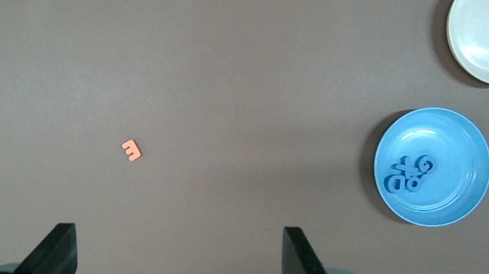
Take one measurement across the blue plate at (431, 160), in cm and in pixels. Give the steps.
Physical size: about 20.0 cm
Edge pixels: (431, 108), (431, 226)
Size in pixels = 226 - 108 = 118 px
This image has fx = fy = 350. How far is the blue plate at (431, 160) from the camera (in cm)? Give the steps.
Distance = focal length * physical size / size in pixels = 350 * 20.0 / 118 = 59.3 cm
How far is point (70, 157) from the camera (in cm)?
58.7
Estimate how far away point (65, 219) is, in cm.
58.6
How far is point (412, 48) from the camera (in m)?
0.606
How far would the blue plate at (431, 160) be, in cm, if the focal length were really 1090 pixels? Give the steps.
Distance = focal length * physical size / size in pixels = 1090 * 20.0 / 118 = 184.7 cm
